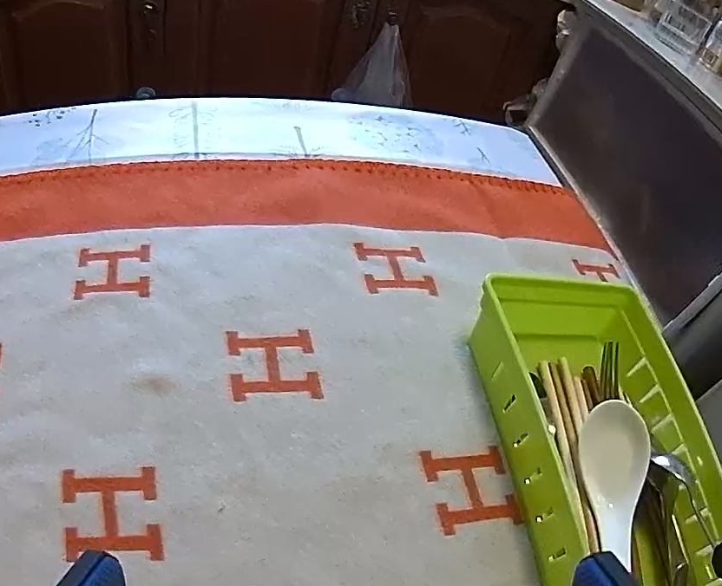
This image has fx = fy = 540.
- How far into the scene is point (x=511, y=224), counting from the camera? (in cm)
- 39.7 cm.
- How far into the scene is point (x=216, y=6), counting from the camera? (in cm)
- 79.9 cm.
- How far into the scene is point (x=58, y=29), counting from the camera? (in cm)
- 73.4 cm.
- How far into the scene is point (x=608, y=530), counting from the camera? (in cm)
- 22.7 cm.
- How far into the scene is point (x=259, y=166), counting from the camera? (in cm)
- 38.1 cm.
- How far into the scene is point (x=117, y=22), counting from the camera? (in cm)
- 76.3 cm.
